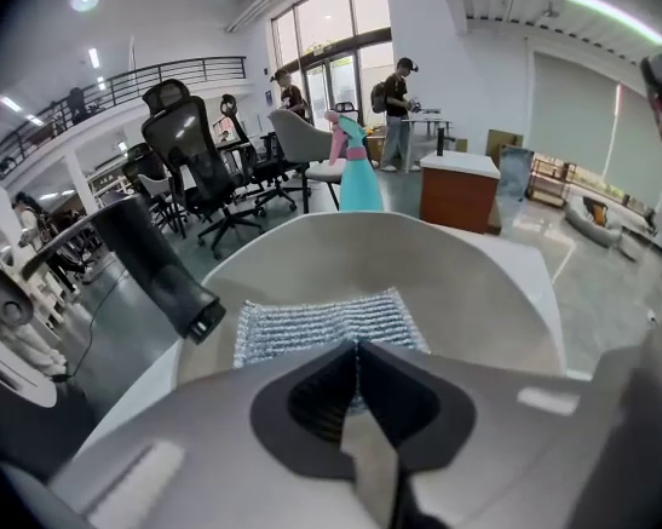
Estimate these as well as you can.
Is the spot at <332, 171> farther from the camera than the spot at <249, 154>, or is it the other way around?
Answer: The spot at <249, 154>.
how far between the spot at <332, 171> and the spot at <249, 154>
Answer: ~0.9 m.
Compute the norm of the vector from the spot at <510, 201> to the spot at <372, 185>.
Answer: ~3.2 m.
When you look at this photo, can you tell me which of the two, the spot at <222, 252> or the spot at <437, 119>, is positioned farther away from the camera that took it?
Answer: The spot at <437, 119>.
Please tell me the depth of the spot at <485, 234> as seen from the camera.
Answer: ~1.5 m.
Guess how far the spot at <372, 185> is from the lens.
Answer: ~0.3 m.
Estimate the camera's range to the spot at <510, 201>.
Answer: ~1.9 m.
